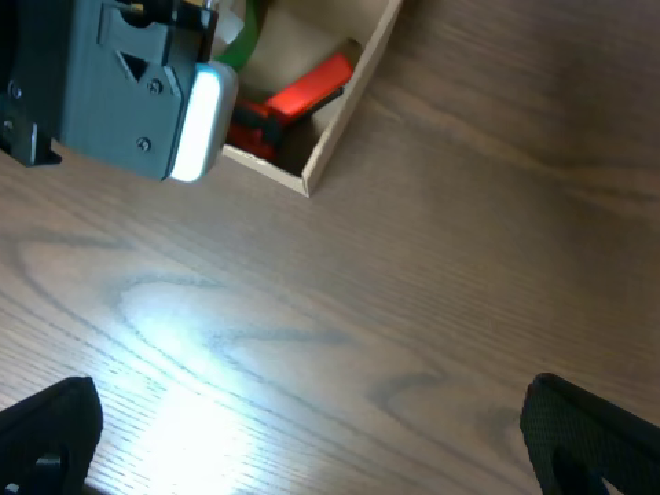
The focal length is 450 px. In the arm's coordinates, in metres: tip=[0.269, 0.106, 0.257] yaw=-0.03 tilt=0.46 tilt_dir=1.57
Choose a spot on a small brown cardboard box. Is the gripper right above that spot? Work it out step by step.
Small brown cardboard box: at (314, 28)
Where the gripper would land: (313, 298)
Gap right in the picture ≈ -0.002 m
Gap up in the picture ≈ 0.220 m
Picture right, in the arm's axes = (cos(yaw), sin(yaw)) = (cos(-0.03), sin(-0.03)) = (1.000, -0.030)
Picture up, in the arm's axes = (-sin(yaw), cos(yaw)) = (0.030, 1.000)
Move = gap right × picture right + gap up × picture up = -0.002 × (1.000, -0.030) + 0.220 × (0.030, 1.000) = (0.005, 0.220) m
New position = tip + move = (0.269, 0.106) + (0.005, 0.220) = (0.274, 0.326) m
Distance to move = √(0.005² + 0.220²) = 0.220 m
Lined up (within 0.02 m)? 0.220 ≥ 0.02, so no
